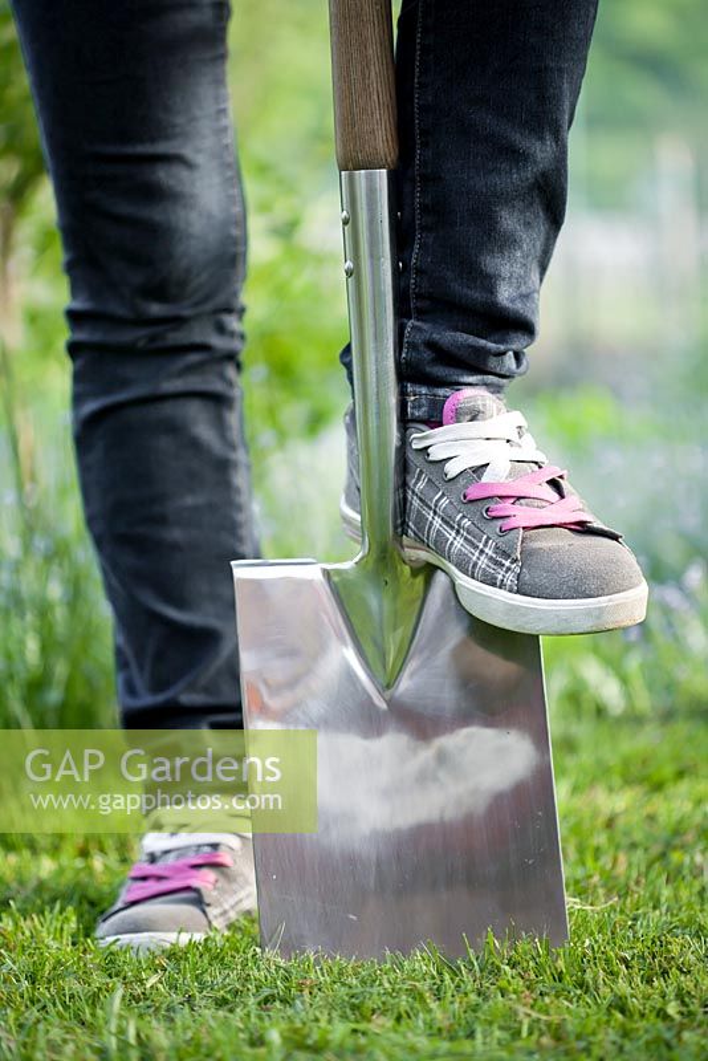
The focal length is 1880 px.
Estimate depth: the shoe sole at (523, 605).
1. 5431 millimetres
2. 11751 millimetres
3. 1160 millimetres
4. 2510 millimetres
3

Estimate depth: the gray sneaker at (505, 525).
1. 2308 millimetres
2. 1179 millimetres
2

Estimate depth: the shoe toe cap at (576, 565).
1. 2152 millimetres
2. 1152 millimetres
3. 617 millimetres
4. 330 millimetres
2

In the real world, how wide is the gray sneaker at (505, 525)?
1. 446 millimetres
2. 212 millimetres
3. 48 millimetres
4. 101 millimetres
4

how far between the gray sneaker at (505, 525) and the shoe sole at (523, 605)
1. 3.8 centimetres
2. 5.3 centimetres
2

